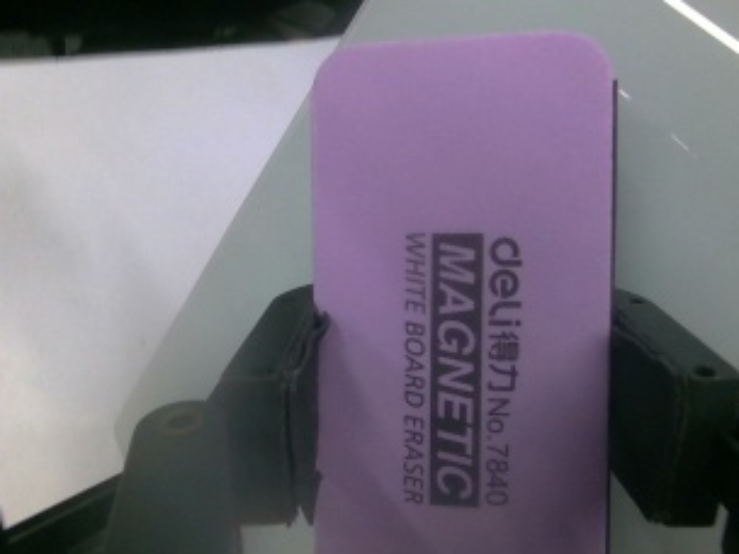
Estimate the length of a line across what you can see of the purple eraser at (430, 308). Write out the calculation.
Physical size ≈ 4.7 cm
Edge pixels: (319, 308), (608, 308)
Size in the image = 608 − 319 = 289 px
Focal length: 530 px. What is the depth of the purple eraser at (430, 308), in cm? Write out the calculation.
Distance from the camera = focal length × physical size ÷ size in the image = 530 × 4.7 ÷ 289 = 8.6 cm
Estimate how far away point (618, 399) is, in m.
0.083
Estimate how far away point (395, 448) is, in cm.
8.9
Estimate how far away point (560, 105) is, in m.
0.083
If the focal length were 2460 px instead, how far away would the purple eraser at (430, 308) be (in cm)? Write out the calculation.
Distance from the camera = focal length × physical size ÷ size in the image = 2460 × 4.7 ÷ 289 = 40.0 cm
